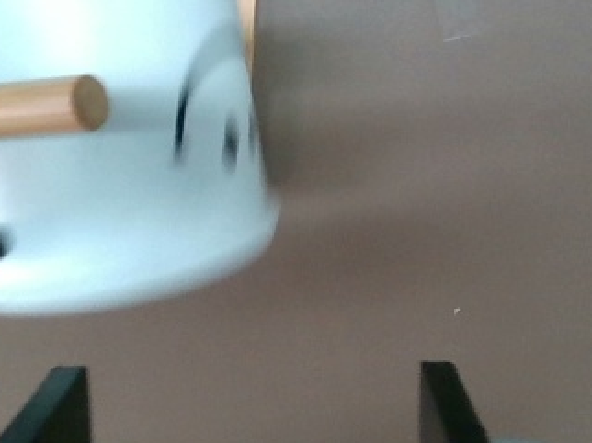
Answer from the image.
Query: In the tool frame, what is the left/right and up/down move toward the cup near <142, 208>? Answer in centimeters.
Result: 2.8 centimeters left and 4.1 centimeters up
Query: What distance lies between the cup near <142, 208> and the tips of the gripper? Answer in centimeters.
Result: roughly 5.1 centimeters
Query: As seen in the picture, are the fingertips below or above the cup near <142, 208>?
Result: below
